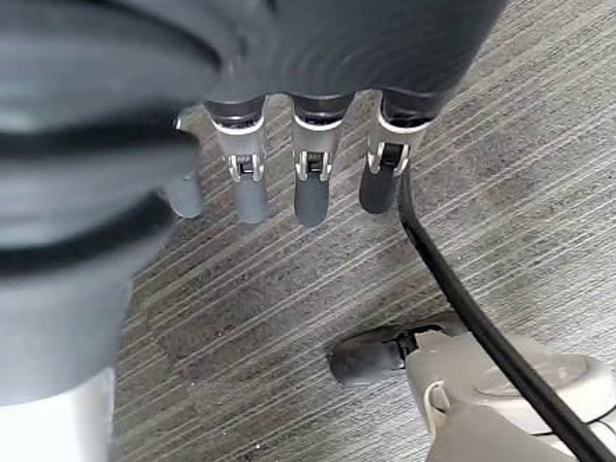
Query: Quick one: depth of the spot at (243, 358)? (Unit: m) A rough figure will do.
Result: 0.58 m from the camera.
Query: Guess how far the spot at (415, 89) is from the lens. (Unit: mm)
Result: Depth: 100 mm.
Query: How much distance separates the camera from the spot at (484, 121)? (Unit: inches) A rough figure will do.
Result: Maybe 21 in.
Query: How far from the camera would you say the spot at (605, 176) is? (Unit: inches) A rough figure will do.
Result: Maybe 20 in.
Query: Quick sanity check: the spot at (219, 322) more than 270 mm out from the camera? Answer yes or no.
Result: Yes.
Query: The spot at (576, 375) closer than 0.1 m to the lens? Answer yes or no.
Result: No.
